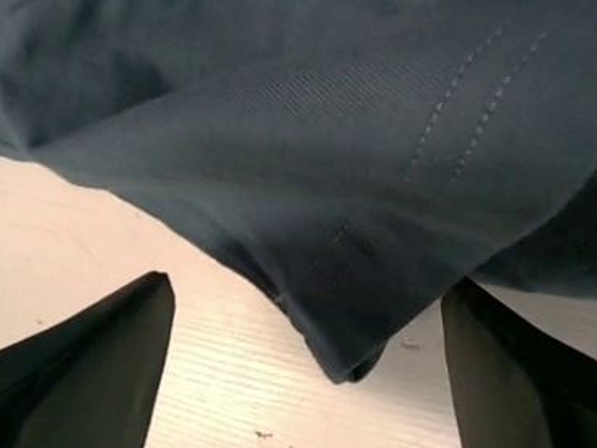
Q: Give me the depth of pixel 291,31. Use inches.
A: About 5.4 inches from the camera.
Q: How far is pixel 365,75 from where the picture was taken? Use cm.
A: Somewhere near 10.4 centimetres.
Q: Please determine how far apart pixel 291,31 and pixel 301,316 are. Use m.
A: Roughly 0.065 metres in a straight line.
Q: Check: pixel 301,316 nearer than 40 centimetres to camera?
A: Yes
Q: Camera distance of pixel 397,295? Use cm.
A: Approximately 13.8 centimetres.
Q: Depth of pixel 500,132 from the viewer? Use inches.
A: About 3.7 inches from the camera.
